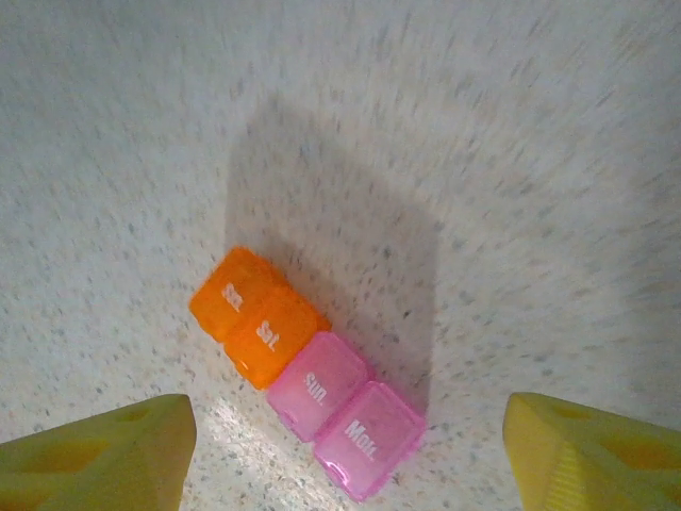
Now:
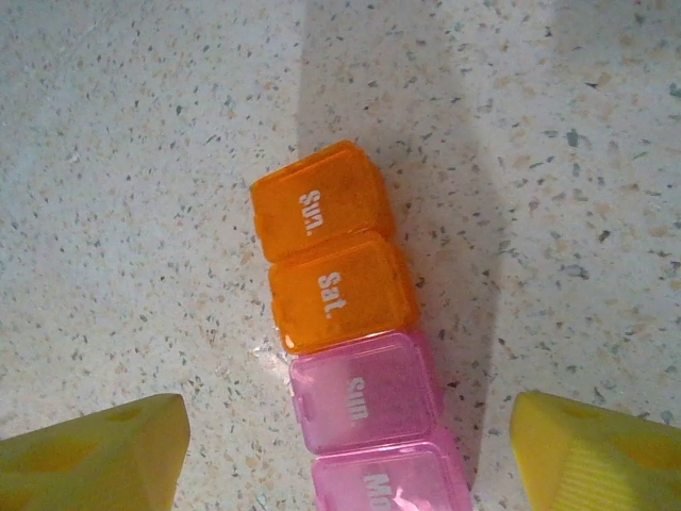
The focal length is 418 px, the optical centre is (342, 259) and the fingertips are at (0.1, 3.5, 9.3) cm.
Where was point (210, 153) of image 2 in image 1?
[154, 262]
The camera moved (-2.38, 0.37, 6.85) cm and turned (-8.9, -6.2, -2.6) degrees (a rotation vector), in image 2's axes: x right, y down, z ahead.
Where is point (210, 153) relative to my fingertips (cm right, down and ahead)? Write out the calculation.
Same point in image 1: (154, 262)
Lens distortion: small
Without the rotation = (154, 262) rotated by (8.9, 6.2, 2.6) degrees = (206, 190)
Shift in y = 190 - 153 = 37 px
Pixels from centre = 190 - 259 = -69 px
Depth = (focal length * move down - pixels from centre * move ahead) / shift = (418 * 0.37 - (-69) * 6.85) / 37 = (154.66 - (-472.65)) / 37 = 627.31 / 37 = 17.0 cm
Right of the camera = (x - centre x) * depth / focal length = (210 - 342) * 17.0 / 418 = -5.4 cm
Down from the camera = (y - centre y) * depth / focal length = (153 - 259) * 17.0 / 418 = -4.3 cm
From the fingertips = (right, down, depth) - fingertips = (-5.4, -4.3, 17.0) - (0.1, 3.5, 9.3) = (-5.5, -7.8, 7.7) cm
Between the fingers? no
